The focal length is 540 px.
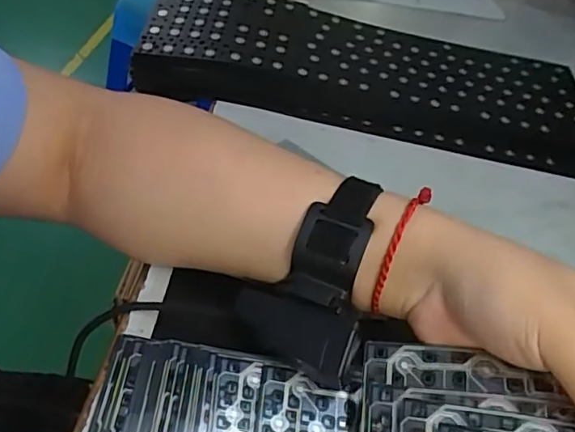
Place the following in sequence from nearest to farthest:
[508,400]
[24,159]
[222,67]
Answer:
[508,400] → [24,159] → [222,67]

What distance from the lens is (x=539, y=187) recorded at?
0.484 metres

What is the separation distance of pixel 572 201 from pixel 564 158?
1.88 inches

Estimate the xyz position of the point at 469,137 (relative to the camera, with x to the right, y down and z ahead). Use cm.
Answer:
(16.6, -7.2, 49.8)

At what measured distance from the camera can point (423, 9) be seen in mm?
652

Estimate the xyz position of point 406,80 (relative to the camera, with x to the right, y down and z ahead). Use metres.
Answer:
(0.113, -0.129, 0.518)

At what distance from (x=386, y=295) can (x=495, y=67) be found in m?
0.380

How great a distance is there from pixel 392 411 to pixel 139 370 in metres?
0.133

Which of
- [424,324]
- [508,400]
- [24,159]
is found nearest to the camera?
[508,400]

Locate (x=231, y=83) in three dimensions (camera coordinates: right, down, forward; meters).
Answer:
(-0.048, -0.114, 0.465)

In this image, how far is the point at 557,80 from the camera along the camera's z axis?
56.4 cm

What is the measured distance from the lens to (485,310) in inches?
9.55

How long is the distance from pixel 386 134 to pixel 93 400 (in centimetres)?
32.3

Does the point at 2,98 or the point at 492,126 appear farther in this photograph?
the point at 492,126

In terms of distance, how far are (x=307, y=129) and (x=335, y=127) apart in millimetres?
24

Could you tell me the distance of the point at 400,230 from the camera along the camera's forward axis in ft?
0.908

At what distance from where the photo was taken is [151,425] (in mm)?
266

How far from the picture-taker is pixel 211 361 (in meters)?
0.285

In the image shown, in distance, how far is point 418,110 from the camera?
0.497 metres

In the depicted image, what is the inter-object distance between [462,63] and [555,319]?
15.00 inches

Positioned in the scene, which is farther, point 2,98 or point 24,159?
point 24,159

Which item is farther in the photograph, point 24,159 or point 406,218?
point 24,159

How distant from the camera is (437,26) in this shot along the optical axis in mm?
681
